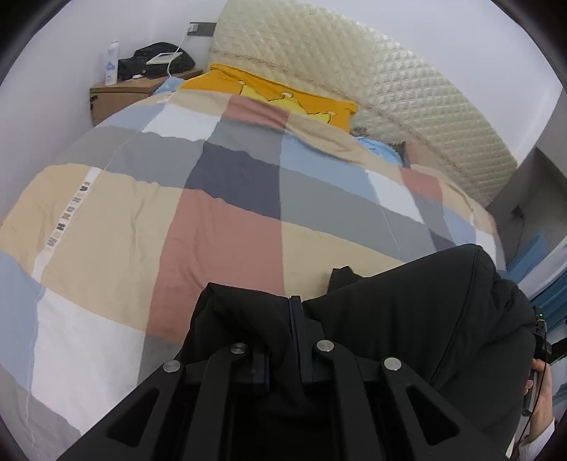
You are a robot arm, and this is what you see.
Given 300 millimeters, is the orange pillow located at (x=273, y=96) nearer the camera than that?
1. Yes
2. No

2. No

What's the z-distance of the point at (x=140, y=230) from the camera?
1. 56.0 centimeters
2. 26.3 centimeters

2. 26.3 centimeters

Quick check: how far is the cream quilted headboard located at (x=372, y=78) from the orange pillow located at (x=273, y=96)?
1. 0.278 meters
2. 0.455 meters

2. 0.455 meters

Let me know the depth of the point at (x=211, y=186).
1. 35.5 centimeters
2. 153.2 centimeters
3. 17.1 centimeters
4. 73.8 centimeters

1. 35.5 centimeters

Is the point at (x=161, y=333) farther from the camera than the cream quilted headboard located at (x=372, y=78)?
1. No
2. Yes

1. No

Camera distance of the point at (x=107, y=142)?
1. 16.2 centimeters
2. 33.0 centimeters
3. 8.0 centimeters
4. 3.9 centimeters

2. 33.0 centimeters

